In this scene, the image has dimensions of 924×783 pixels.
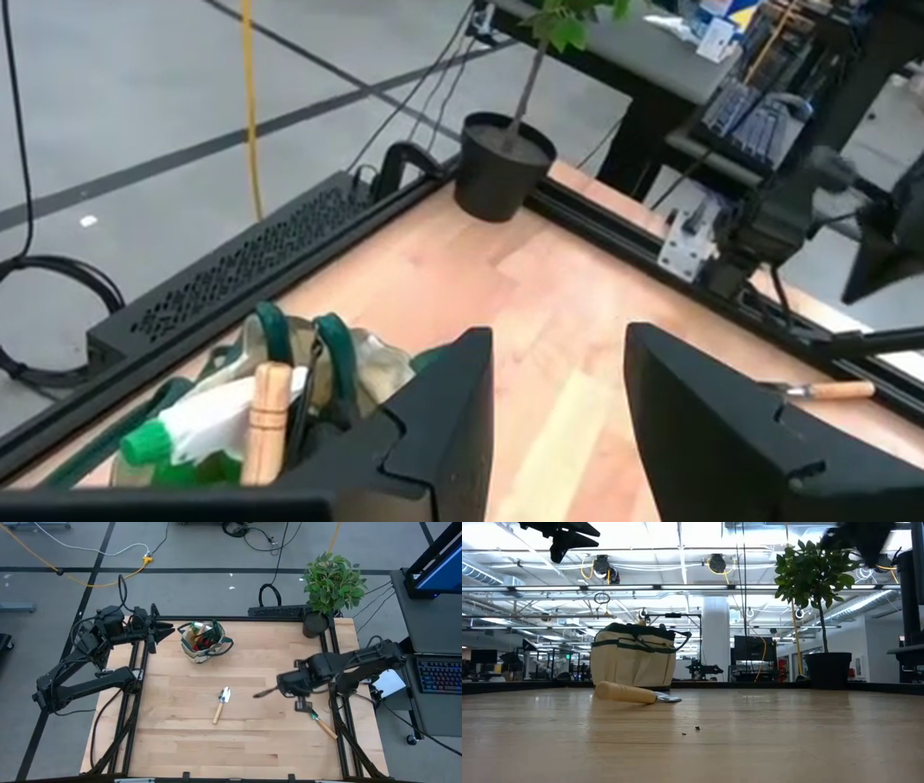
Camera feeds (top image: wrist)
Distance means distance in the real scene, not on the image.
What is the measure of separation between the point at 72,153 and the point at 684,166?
6.010ft

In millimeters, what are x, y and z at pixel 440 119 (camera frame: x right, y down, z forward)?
(-95, -657, 2901)

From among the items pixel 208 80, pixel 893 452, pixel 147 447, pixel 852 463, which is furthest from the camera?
pixel 208 80

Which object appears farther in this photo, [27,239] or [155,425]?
[27,239]

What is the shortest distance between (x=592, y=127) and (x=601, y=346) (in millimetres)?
2867

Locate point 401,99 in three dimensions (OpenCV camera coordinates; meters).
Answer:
(-0.284, -0.772, 3.003)

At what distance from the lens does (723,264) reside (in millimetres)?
750

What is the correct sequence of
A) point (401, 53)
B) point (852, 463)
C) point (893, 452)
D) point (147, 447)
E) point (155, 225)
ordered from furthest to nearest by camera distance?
point (401, 53)
point (155, 225)
point (893, 452)
point (147, 447)
point (852, 463)

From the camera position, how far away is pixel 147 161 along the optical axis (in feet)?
6.720

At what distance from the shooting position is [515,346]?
1.998ft

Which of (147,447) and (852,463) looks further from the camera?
(147,447)

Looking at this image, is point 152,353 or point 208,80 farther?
point 208,80

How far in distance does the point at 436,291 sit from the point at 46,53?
2.427 m

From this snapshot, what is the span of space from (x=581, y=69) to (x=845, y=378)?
640mm

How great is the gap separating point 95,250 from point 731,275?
1.599 metres

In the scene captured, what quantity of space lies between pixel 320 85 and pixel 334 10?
1.026m

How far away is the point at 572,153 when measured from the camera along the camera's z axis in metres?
2.998

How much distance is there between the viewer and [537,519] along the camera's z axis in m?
0.470

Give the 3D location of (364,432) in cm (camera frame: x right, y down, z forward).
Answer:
(-1.1, 1.9, 7.0)

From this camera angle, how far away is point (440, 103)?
10.057 ft

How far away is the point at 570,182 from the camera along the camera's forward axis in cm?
91.1

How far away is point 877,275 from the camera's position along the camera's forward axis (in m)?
0.480

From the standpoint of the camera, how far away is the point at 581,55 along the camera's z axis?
106.0 cm
